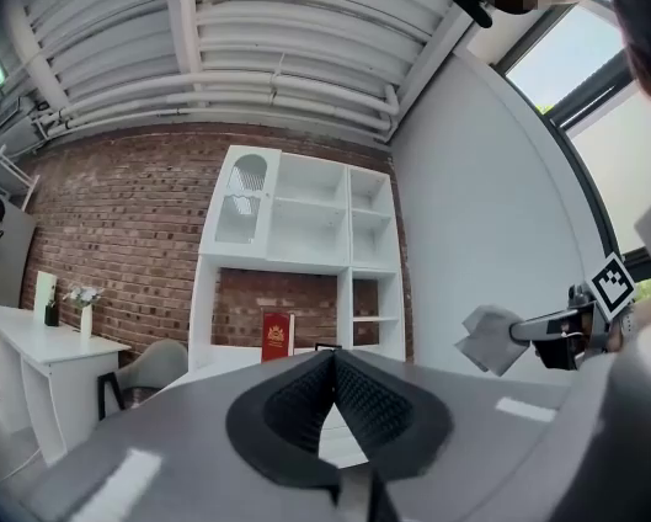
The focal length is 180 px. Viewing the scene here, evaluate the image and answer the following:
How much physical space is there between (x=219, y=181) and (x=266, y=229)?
37.5cm

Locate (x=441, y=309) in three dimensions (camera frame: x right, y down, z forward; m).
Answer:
(0.737, 0.314, 1.043)

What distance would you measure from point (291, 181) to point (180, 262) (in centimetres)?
88.4

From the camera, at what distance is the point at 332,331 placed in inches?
43.88

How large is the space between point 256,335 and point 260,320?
0.09 metres

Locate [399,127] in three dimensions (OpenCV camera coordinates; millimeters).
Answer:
(750, -1395, 1597)

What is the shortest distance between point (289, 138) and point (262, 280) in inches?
49.18

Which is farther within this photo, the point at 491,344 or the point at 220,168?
the point at 220,168

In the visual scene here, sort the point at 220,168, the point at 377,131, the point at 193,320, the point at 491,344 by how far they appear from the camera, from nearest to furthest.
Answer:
the point at 491,344 < the point at 193,320 < the point at 220,168 < the point at 377,131

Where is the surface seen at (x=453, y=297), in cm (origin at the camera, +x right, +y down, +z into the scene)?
(76.9, 22.1, 96.5)

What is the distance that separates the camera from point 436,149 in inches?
45.08

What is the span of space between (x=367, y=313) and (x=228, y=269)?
921 millimetres

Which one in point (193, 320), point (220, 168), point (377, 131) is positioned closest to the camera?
point (193, 320)

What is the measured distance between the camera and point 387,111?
120.9 cm

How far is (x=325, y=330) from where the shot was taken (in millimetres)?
1105

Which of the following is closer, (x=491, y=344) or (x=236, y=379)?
(x=236, y=379)

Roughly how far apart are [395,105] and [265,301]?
1.83 meters

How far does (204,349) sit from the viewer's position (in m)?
0.78

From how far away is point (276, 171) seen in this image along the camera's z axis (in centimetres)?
93.1

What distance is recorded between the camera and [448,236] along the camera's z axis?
1.05m

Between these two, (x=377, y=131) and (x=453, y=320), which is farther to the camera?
(x=377, y=131)

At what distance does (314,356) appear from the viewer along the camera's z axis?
0.327 ft

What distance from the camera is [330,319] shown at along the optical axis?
44.48 inches
